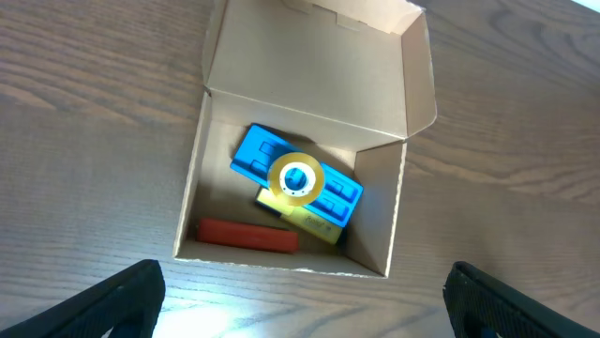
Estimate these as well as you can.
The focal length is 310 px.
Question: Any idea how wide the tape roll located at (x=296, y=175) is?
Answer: roughly 2.2 inches

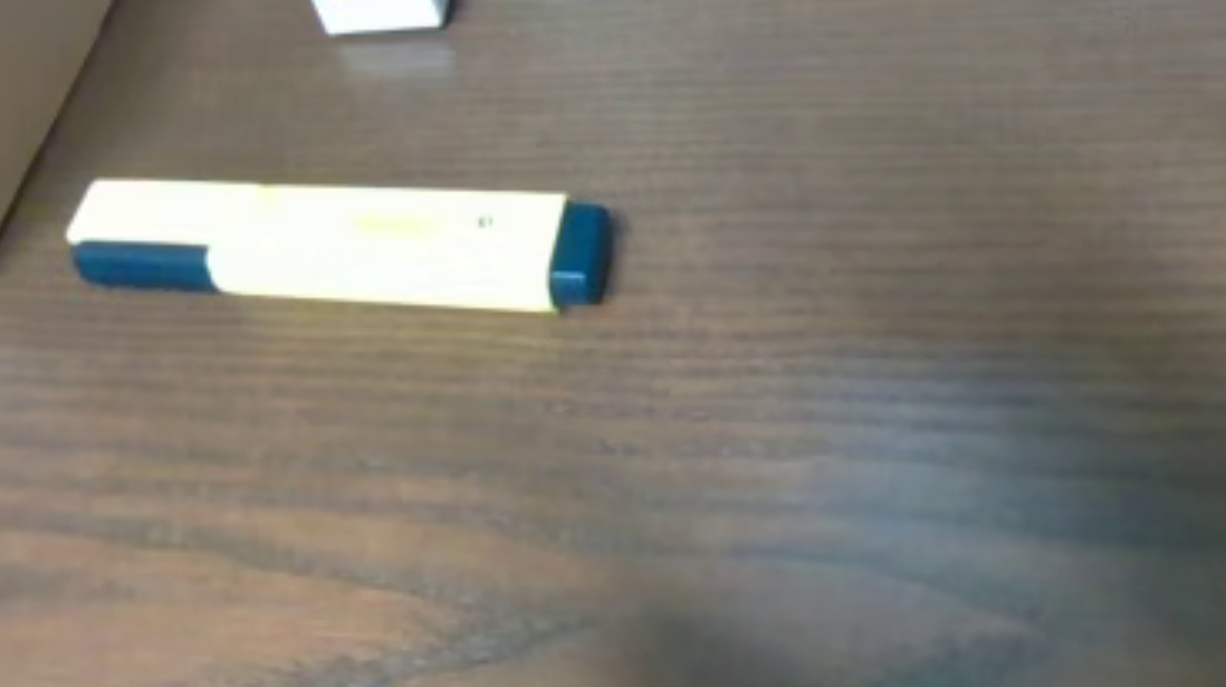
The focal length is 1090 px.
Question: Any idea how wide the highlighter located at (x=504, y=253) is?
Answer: roughly 1.0 inches

